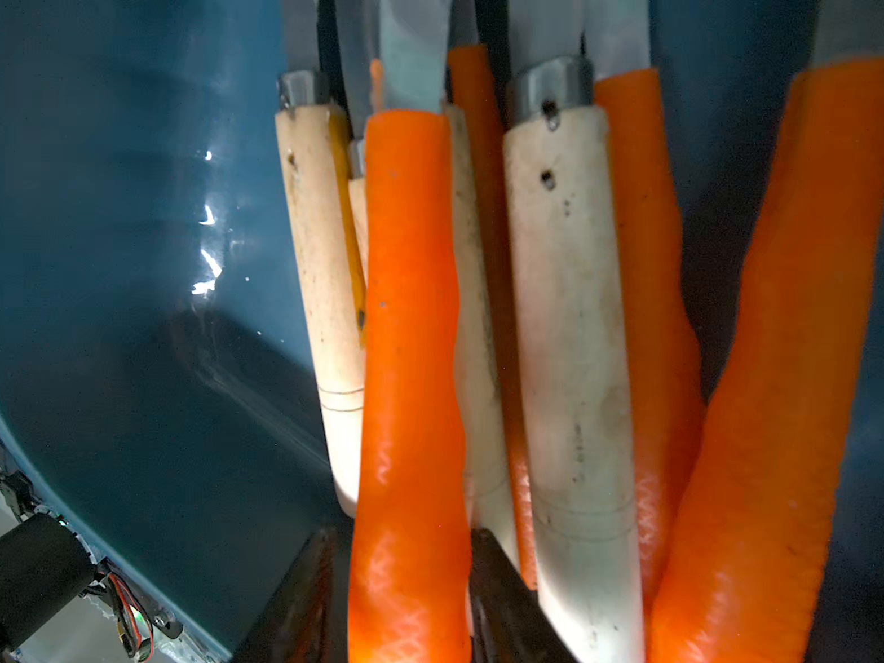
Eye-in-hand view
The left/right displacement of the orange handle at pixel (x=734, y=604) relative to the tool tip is 7 centimetres right.
